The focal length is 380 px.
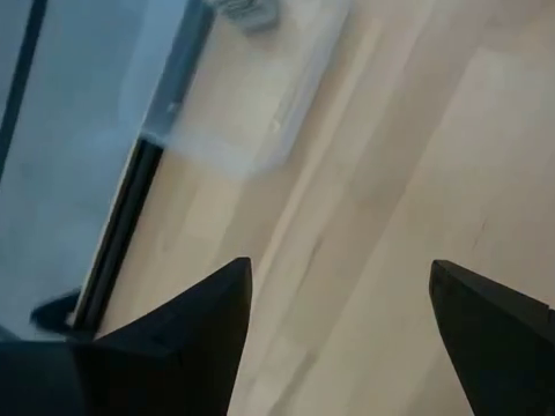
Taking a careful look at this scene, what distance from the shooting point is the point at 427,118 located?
321 millimetres

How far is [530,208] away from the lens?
0.990 feet

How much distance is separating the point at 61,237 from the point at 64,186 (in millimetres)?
201

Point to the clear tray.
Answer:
(232, 110)

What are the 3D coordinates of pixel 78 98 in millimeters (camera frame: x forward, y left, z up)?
(1432, 740, 406)

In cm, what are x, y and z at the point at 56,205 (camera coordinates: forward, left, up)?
(150.0, 86.0, 1.1)

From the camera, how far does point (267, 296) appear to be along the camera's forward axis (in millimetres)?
380

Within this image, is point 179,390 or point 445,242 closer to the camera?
point 179,390

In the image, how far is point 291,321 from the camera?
37.4cm

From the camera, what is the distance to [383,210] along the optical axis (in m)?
0.339

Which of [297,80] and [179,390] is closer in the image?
[179,390]

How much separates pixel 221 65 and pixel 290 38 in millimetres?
74

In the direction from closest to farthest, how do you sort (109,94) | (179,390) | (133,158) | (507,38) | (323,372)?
(179,390) → (507,38) → (323,372) → (133,158) → (109,94)

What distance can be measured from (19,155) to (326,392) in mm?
1638

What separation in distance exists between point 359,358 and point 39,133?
1.579 m

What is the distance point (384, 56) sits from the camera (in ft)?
1.078

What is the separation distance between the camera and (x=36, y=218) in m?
1.536

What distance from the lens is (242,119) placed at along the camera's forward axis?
37.3 cm
